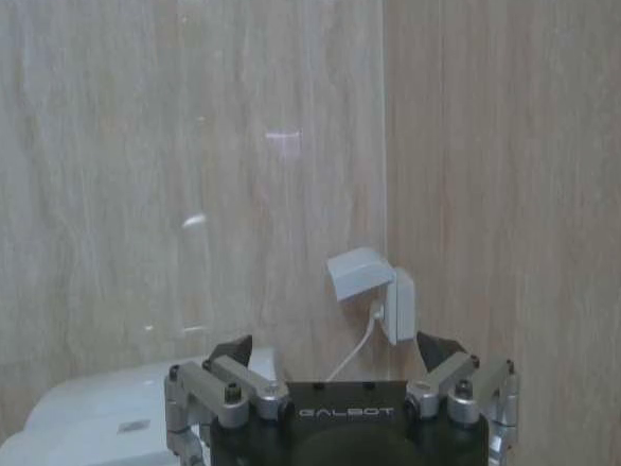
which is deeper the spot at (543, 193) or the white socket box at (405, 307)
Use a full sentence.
Of the spot at (543, 193) and the white socket box at (405, 307), the camera is farther from the white socket box at (405, 307).
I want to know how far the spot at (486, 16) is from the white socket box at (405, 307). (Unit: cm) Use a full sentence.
The distance from the spot at (486, 16) to the white socket box at (405, 307) is 38.0 cm.
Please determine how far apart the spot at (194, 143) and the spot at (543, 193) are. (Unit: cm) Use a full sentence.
The vector from the spot at (194, 143) to the spot at (543, 193) has a length of 60.4 cm.
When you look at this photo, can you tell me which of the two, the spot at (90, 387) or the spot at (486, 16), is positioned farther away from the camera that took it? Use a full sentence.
Between the spot at (90, 387) and the spot at (486, 16), the greater distance from the camera belongs to the spot at (90, 387).
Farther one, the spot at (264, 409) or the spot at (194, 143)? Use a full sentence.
When the spot at (264, 409) and the spot at (194, 143) are compared by camera distance, the farther is the spot at (194, 143).
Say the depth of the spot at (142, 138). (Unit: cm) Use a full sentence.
The estimated depth of the spot at (142, 138) from the camera is 68.8 cm.
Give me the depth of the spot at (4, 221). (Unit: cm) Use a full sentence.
The spot at (4, 221) is at a depth of 67.9 cm.
